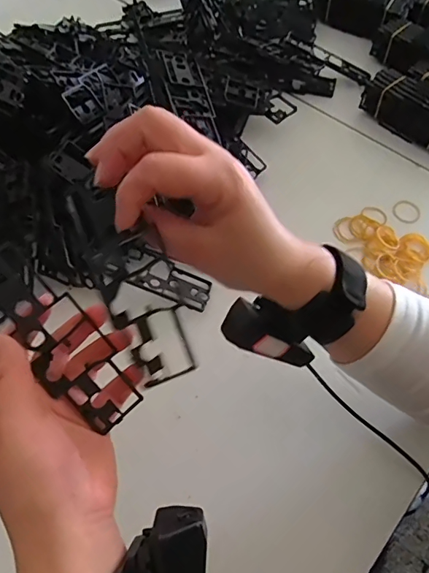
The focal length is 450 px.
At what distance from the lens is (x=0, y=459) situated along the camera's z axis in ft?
0.682

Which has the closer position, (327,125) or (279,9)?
(327,125)

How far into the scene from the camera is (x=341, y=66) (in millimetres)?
618

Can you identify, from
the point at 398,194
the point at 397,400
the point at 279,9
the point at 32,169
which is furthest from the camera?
the point at 279,9

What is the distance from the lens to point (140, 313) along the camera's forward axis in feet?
0.782

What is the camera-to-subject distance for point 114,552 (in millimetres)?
229

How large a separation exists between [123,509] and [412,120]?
1.716 ft

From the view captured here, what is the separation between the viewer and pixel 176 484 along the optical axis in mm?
393

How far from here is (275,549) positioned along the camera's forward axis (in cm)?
37.2

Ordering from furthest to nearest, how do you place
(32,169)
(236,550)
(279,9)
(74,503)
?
1. (279,9)
2. (32,169)
3. (236,550)
4. (74,503)

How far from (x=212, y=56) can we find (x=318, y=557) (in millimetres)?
591

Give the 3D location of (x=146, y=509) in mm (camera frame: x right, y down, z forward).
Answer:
(-58, 190, 374)

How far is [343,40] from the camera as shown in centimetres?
68.1

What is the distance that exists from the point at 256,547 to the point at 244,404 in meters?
0.122

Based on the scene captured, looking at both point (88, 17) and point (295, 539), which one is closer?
point (295, 539)

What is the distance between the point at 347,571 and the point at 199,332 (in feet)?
0.792

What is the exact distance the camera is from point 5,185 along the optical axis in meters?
0.458

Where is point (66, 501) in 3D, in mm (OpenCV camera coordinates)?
(-69, 100, 207)

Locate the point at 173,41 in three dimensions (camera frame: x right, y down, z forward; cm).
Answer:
(-5.2, -31.5, 62.2)

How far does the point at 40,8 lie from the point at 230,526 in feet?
2.445

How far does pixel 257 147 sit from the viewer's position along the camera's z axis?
0.581 m

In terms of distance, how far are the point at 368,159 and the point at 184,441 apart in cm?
39.5

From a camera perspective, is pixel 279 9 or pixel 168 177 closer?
pixel 168 177
